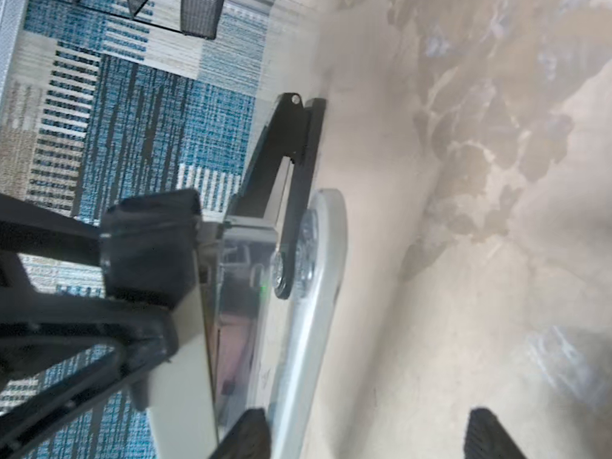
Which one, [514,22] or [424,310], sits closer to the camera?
[514,22]

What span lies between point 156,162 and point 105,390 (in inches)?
26.12

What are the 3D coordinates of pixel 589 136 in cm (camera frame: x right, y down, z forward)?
(7.2, -2.2, 9.3)

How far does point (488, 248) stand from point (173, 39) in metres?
0.744

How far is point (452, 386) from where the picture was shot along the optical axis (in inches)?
5.31

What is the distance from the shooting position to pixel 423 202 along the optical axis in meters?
0.165

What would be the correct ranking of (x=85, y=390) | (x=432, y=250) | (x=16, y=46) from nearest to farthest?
(x=85, y=390)
(x=432, y=250)
(x=16, y=46)

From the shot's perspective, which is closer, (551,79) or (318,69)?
(551,79)

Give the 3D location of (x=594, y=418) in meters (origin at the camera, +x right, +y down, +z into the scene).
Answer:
(0.066, 0.040, 0.087)

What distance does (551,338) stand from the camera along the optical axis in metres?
0.100

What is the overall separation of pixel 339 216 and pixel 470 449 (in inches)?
2.63

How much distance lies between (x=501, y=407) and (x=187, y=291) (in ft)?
0.312

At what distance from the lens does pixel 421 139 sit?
172mm

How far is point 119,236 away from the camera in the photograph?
4.67 inches

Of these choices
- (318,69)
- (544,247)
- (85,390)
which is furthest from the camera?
(318,69)

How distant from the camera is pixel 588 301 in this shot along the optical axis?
90mm

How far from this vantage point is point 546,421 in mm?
99

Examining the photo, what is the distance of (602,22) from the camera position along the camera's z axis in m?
0.093

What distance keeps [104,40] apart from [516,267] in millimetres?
771

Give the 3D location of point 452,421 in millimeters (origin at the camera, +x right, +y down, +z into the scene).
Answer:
(49, 59, 133)

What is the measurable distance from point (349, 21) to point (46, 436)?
27.5cm

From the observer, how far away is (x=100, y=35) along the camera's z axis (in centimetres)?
70.7

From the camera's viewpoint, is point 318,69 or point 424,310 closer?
point 424,310
